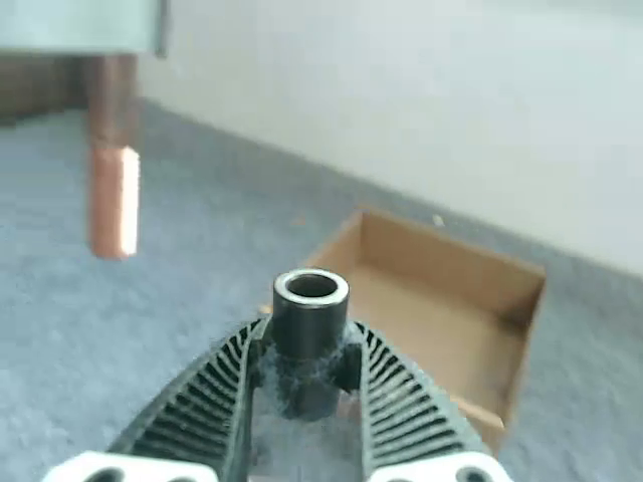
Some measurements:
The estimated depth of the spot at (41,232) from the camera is 42.3 centimetres.
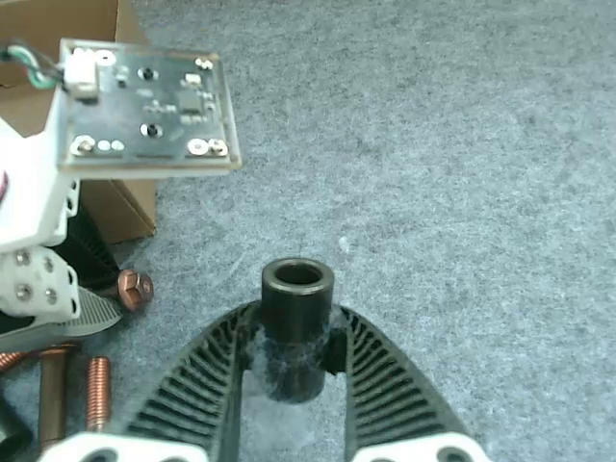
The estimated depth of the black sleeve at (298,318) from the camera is 10.4 centimetres.
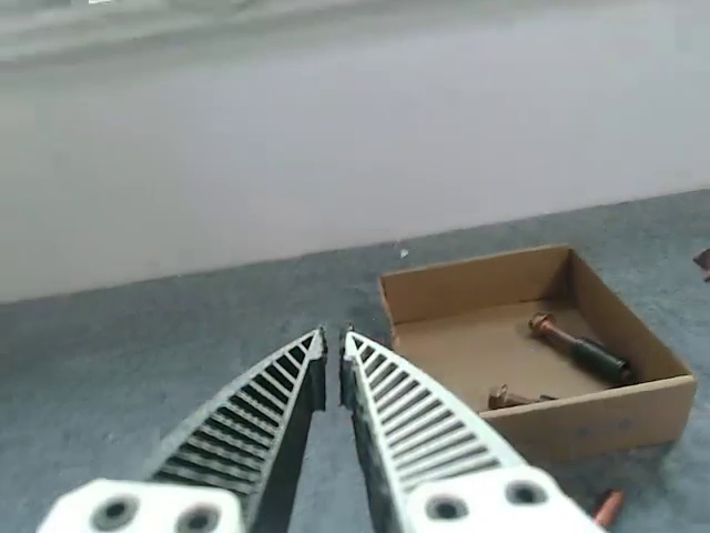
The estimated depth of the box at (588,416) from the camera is 27.1 centimetres.
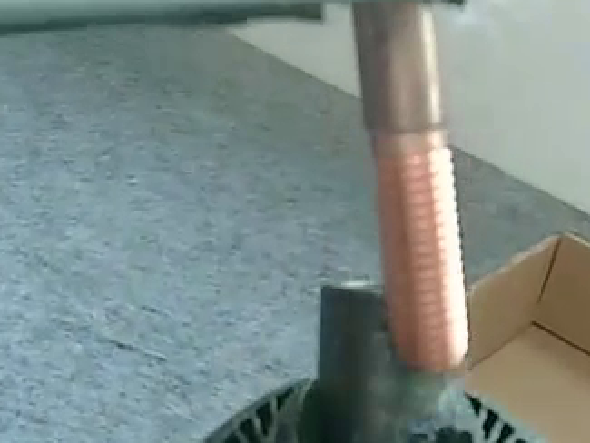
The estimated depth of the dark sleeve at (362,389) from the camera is 10.7 centimetres.
